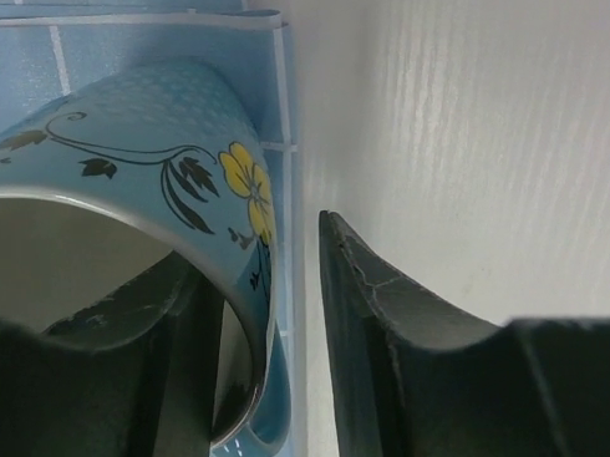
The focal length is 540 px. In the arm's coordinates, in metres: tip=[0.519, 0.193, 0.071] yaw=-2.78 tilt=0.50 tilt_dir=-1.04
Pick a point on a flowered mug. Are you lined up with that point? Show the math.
Flowered mug: at (120, 181)
Going straight down, the gripper lands at: (271, 221)
Gap right in the picture ≈ -0.025 m
Gap up in the picture ≈ 0.031 m
Picture right, in the arm's axes = (cos(yaw), sin(yaw)) = (cos(-2.78), sin(-2.78)) = (-0.935, -0.354)
Picture up, in the arm's axes = (-sin(yaw), cos(yaw)) = (0.354, -0.935)
Move = gap right · picture right + gap up · picture up = -0.025 · (-0.935, -0.354) + 0.031 · (0.354, -0.935) = (0.034, -0.020) m
New position = tip + move = (0.519, 0.193) + (0.034, -0.020) = (0.553, 0.173) m
Distance to move = √(0.034² + (-0.020)²) = 0.039 m
Lined up (within 0.02 m)? 0.039 ≥ 0.02, so no
